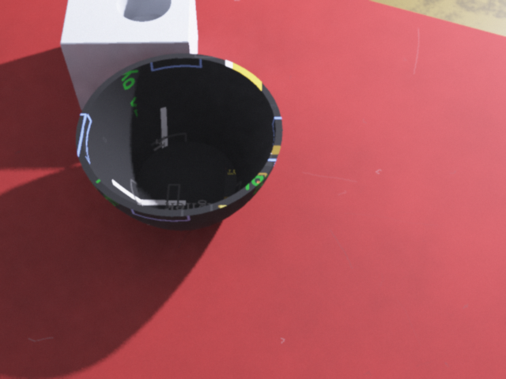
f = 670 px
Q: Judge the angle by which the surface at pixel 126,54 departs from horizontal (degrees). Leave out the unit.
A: 90
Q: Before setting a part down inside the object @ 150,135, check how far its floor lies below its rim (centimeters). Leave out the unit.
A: 4.3
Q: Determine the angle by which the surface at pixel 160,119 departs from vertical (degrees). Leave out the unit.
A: 28
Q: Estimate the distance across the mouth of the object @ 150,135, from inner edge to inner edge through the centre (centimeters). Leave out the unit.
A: 8.6
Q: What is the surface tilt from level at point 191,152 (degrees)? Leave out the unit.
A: 0
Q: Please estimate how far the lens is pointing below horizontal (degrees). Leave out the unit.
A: 57
